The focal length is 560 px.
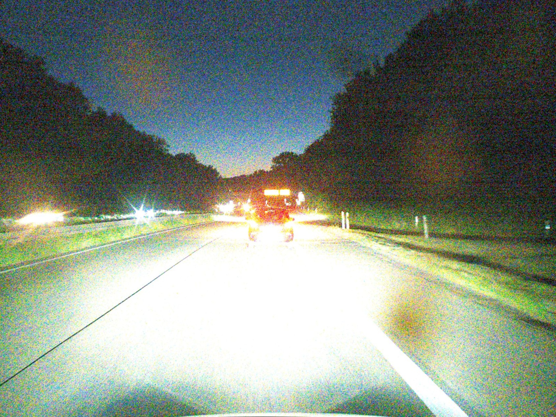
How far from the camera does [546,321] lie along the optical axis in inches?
323

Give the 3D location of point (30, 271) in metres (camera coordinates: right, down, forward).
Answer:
(-5.82, 1.40, 12.99)

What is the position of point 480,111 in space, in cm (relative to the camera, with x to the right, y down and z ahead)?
(1296, -592, 3628)

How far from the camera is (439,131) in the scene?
4077 centimetres

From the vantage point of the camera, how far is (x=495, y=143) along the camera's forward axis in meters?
38.9

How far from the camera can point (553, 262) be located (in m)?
16.4

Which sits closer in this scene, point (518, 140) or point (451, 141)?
point (518, 140)

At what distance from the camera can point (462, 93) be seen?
41135mm

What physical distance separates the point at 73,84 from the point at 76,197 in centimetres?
1472

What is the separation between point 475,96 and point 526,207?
822cm

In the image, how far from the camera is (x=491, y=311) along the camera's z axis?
8611 mm

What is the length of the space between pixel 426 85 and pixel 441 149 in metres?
4.86

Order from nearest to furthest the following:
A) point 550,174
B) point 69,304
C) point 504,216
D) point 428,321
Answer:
1. point 428,321
2. point 69,304
3. point 550,174
4. point 504,216

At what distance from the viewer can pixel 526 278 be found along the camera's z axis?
42.7 feet

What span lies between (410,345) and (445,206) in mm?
38348

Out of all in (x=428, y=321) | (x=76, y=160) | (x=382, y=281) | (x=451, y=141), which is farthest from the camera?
(x=76, y=160)

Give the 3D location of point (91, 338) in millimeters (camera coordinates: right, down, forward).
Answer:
(-2134, 1423, 6381)

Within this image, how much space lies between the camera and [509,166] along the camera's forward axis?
35966 mm

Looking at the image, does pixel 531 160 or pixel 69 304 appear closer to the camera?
pixel 69 304

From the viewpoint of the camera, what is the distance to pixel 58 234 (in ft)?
61.1

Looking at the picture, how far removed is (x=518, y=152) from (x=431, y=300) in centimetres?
2914

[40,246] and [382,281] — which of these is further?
[40,246]

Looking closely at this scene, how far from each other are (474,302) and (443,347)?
3537 mm
